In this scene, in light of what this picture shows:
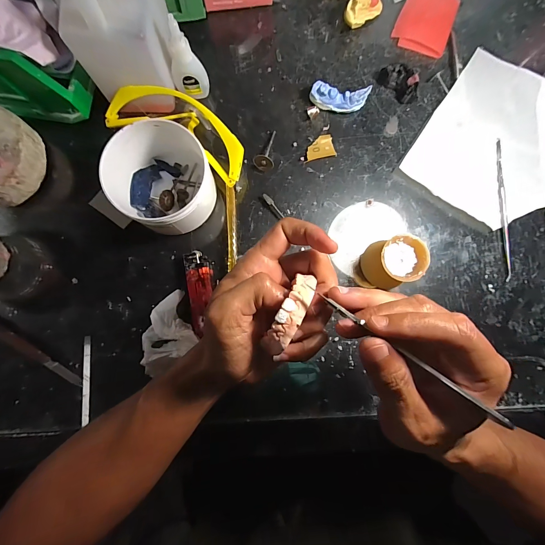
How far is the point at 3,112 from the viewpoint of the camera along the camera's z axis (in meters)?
0.28

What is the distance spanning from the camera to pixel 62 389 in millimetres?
287

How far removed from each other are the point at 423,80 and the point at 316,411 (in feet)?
1.28

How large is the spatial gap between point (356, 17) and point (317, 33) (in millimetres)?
45

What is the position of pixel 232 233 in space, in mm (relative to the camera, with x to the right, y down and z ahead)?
(-41, -41, 299)

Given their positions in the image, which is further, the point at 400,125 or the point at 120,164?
the point at 400,125

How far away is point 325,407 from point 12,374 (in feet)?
1.03

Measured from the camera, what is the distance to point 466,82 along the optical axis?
12.97 inches

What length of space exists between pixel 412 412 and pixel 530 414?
0.766 ft

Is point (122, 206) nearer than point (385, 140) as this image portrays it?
Yes

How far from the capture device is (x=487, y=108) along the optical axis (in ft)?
1.10

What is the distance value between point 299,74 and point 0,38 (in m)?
0.27

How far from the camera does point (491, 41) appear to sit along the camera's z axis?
34.5 centimetres

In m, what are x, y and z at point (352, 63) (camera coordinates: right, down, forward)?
(0.093, -0.243, 0.338)

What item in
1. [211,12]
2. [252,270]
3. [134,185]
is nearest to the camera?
[252,270]

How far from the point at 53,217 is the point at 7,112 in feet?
0.34

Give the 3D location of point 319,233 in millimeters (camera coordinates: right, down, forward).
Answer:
(32, -26, 196)

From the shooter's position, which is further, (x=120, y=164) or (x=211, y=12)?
(x=211, y=12)

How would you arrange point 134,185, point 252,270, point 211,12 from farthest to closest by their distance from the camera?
point 211,12, point 134,185, point 252,270

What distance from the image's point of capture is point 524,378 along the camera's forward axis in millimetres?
303

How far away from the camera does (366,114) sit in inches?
13.04

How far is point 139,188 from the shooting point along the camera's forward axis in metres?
0.30

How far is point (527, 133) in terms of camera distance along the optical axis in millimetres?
330
